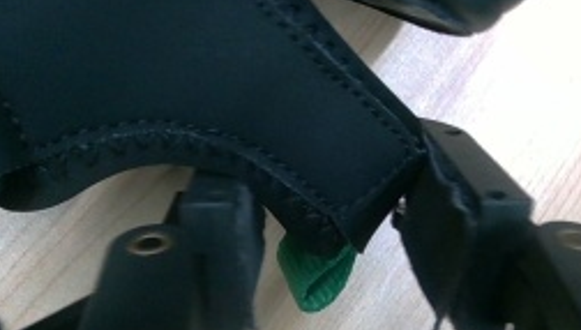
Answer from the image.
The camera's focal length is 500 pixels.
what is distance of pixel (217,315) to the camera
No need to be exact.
Somewhere near 0.08 meters.
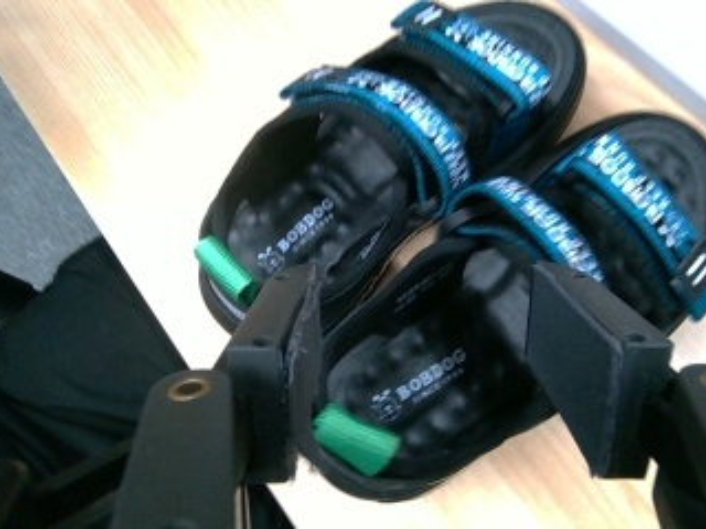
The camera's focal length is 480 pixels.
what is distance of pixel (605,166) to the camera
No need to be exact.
Somewhere near 0.15 meters.
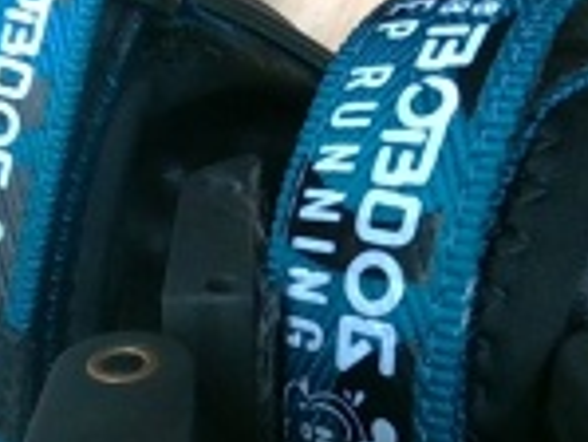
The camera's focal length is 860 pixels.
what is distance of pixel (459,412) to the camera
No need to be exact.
Somewhere near 0.08 meters.
